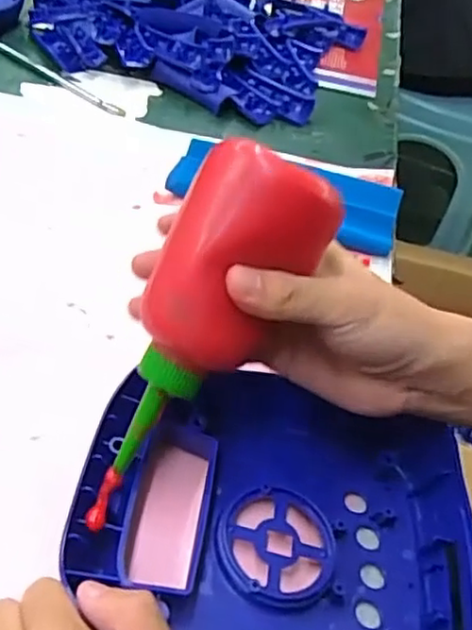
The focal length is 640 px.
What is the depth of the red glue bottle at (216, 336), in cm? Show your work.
Opposite edges: (290, 161), (90, 531)
Actual span: about 18.6 cm
Span in pixels = sqrt((290 - 90)^2 + (531 - 161)^2) = 421 px
Depth = focal length * actual span / span in pixels = 640 * 18.6 / 421 = 28.3 cm
